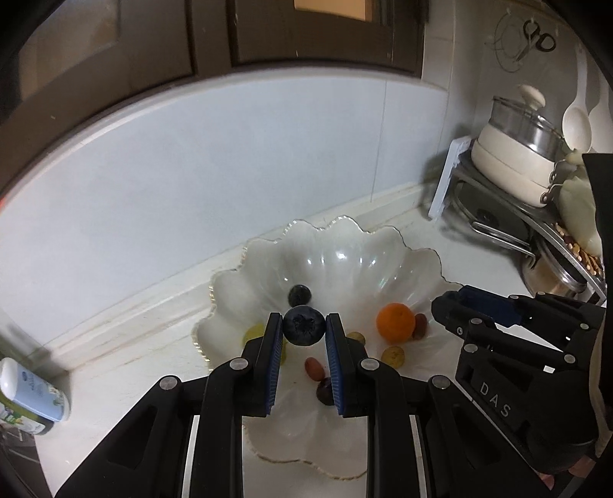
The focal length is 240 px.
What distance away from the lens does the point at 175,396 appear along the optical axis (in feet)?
0.188

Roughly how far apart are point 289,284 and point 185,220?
5.73 inches

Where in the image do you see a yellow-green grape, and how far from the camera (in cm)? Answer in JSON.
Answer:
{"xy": [393, 355], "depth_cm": 21.8}

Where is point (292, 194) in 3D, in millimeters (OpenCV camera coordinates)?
(-14, -80, 279)

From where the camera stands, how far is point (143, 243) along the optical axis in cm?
20.7

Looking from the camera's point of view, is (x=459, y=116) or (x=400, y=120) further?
(x=459, y=116)

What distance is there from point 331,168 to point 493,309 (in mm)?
242

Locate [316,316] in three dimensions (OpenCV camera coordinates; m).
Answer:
(0.006, 0.029, 0.118)

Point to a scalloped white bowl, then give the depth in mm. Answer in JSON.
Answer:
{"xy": [345, 249], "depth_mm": 302}

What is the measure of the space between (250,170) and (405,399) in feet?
0.766

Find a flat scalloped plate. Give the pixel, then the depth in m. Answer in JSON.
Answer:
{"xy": [306, 433], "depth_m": 0.171}

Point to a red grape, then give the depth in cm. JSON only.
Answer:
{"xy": [314, 369], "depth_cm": 21.8}

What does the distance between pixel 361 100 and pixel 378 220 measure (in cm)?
21.0

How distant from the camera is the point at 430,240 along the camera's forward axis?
0.375 meters

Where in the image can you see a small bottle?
(30,395)

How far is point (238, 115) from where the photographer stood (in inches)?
7.10

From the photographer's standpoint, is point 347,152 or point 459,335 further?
point 347,152

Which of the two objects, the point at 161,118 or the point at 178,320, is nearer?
the point at 161,118

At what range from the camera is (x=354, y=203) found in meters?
0.350

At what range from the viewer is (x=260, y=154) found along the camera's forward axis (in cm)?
22.1

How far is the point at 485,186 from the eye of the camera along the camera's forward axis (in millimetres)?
272

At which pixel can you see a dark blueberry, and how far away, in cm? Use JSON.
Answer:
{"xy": [303, 328], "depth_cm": 11.5}

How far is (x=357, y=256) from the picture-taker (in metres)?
0.301
